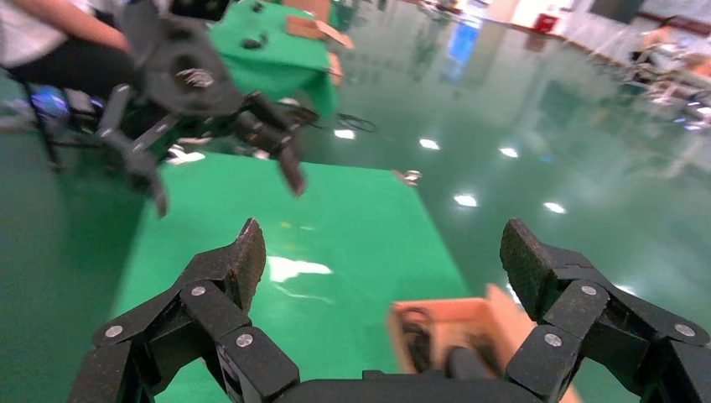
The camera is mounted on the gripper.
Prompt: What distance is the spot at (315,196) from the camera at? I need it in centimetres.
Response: 84.3

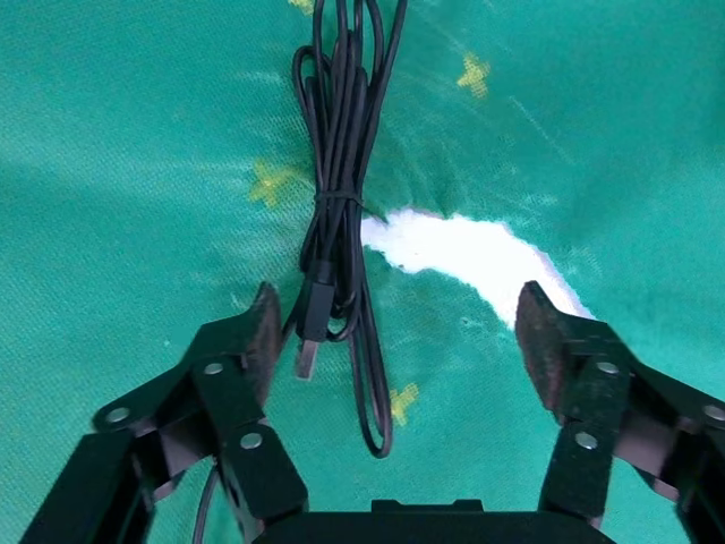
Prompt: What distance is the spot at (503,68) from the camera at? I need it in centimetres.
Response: 19.9

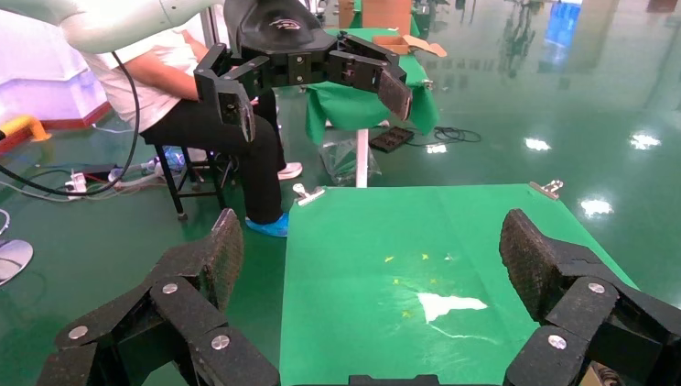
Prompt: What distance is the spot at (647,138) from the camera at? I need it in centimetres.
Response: 255.4

